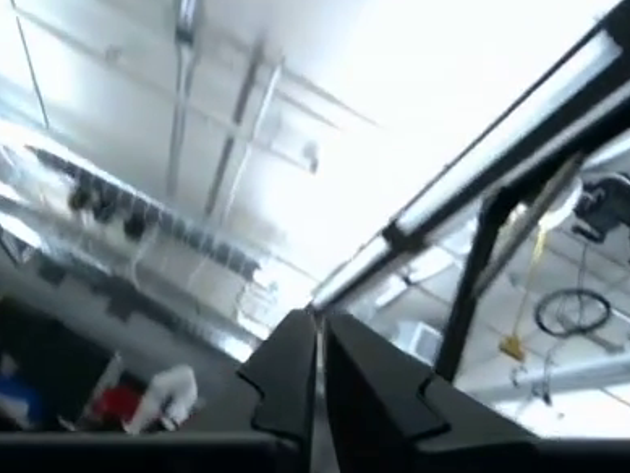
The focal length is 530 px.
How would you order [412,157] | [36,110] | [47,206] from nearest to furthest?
1. [412,157]
2. [36,110]
3. [47,206]

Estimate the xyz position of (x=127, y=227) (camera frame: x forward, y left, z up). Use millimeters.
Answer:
(4601, 1689, 80)

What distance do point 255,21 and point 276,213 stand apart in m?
1.77

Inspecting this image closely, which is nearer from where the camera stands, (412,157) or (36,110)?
(412,157)

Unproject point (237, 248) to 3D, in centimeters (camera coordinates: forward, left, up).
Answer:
(419.8, 63.2, -9.8)

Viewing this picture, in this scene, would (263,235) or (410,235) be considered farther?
(263,235)

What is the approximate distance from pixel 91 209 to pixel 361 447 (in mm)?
4951

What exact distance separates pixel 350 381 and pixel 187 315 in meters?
4.96

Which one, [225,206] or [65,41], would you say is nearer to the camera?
[65,41]

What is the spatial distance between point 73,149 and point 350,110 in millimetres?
2622

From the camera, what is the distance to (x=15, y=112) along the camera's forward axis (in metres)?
3.94

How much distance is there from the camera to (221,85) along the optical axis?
2.73 metres

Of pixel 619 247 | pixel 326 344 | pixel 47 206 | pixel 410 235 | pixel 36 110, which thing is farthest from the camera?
pixel 47 206

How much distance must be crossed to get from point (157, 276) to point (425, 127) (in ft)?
10.70

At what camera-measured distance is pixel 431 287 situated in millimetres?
4088

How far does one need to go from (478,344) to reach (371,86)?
2606mm

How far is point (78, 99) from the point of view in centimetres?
348.9

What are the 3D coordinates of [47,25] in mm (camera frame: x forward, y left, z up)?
(2854, 1502, 1188)

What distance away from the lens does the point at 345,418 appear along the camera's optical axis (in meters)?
0.09

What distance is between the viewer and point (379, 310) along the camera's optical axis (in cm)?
451.4

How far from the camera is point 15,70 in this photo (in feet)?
11.30

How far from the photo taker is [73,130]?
4005 millimetres

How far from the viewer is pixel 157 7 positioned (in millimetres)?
2378
